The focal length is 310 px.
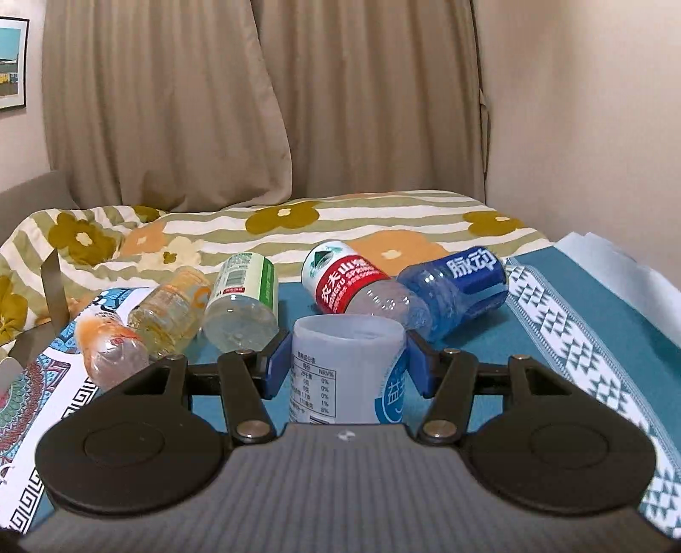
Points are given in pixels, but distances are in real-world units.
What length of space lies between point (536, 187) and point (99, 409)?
122.6 centimetres

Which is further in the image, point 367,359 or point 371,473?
point 367,359

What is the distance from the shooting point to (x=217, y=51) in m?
1.035

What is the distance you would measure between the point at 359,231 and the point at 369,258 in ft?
0.562

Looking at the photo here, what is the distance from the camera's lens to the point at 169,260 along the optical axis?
2.943 ft

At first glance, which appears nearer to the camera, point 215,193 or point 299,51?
point 299,51

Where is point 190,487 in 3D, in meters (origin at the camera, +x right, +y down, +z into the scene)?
(-0.025, 0.037, 0.037)

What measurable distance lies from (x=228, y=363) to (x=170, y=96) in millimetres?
1524

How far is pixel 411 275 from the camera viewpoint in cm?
24.2

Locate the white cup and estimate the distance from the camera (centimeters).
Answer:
(347, 374), 11.0 centimeters

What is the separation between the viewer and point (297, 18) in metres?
1.054

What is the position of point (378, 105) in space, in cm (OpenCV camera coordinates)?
(14.5, -67.9, 126.1)

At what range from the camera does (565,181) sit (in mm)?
815

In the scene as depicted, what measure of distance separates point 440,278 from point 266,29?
1.308 meters

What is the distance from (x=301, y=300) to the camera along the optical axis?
32.1cm

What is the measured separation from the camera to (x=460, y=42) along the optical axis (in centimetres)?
112.3

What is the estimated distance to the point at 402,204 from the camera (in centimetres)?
108.8

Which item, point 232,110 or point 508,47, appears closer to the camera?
point 508,47
